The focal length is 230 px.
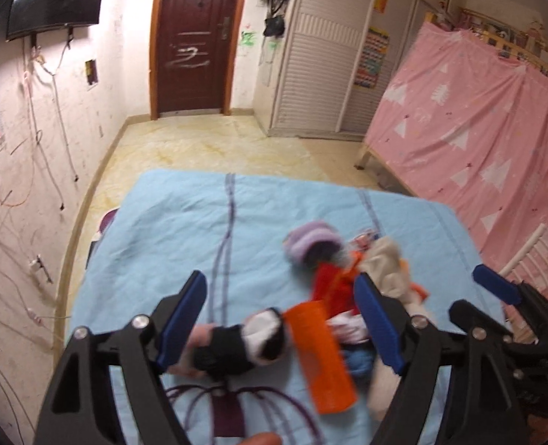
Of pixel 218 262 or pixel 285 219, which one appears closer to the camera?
pixel 218 262

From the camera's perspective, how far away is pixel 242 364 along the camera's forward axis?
5.29 inches

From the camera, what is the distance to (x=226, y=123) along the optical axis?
87.42 inches

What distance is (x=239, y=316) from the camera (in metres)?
0.188

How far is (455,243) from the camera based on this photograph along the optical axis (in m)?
0.312

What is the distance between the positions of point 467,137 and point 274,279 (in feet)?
5.102

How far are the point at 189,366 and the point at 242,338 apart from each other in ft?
0.143

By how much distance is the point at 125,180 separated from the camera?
1.389 meters

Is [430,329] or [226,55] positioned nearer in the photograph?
[430,329]

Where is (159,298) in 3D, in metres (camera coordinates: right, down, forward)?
(-0.104, 0.069, 0.182)

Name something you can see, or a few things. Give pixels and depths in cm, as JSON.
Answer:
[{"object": "black-and-white sock", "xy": [242, 343], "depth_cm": 13.8}, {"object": "orange box", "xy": [323, 356], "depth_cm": 14.1}]

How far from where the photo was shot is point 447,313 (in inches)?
8.39

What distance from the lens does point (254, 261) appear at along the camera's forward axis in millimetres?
233

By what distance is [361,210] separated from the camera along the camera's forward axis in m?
0.322

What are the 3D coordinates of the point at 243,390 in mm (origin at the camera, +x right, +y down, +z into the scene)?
(-24, 130, 142)

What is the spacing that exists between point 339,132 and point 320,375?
2.513 meters

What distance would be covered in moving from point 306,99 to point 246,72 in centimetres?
76.6

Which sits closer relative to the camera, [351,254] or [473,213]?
[351,254]
